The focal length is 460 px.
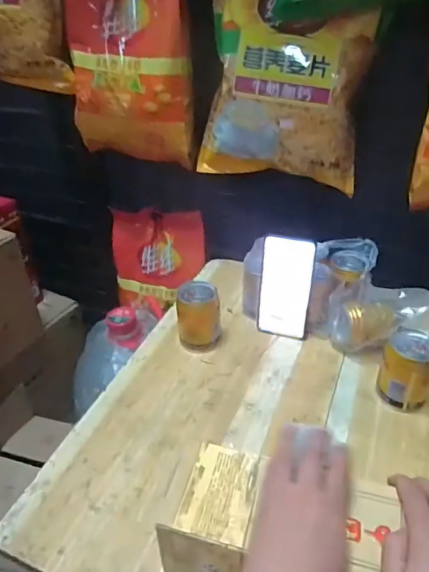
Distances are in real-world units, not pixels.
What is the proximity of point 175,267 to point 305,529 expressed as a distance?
0.710 metres

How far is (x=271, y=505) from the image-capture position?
0.384 metres

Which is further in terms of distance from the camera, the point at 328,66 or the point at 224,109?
the point at 224,109

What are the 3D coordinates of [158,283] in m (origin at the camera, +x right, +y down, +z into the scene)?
(-0.124, -0.006, 1.033)

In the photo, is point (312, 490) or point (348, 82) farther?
point (348, 82)

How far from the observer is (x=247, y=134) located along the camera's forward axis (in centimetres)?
74.8

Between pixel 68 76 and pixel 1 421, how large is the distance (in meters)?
0.685

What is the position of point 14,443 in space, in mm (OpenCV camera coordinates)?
(-409, 320, 965)

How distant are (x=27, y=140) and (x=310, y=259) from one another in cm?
69.5

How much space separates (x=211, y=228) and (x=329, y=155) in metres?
0.295

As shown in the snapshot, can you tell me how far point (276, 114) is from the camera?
716 mm

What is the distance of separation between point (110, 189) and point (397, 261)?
2.017 ft

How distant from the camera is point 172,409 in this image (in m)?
0.620

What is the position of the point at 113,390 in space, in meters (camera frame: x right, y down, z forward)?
(-0.140, 0.144, 0.651)

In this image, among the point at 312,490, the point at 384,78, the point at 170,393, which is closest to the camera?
the point at 312,490

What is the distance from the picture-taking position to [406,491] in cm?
40.4

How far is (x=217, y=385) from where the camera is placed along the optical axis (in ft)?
2.131

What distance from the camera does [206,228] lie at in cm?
94.4

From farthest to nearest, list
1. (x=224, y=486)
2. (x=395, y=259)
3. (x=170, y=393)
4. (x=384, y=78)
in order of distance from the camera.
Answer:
1. (x=395, y=259)
2. (x=384, y=78)
3. (x=170, y=393)
4. (x=224, y=486)

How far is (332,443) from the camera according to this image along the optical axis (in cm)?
43.9

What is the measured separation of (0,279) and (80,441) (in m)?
0.465

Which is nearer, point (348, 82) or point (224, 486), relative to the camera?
point (224, 486)

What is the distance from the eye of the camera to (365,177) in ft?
2.696
